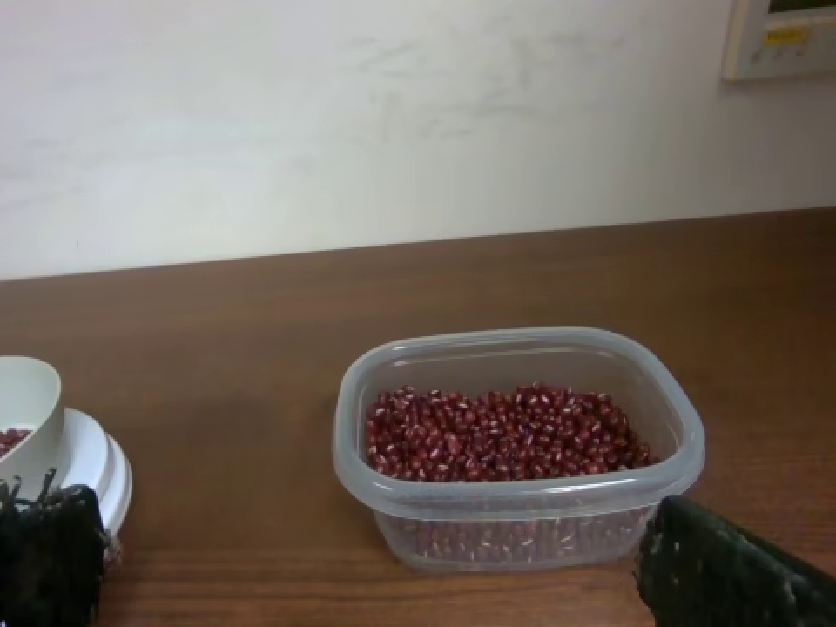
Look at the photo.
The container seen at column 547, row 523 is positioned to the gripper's right.
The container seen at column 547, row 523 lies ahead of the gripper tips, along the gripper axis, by 106 millimeters.
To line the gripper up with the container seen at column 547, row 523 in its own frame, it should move 68 millimeters right and 106 millimeters down.
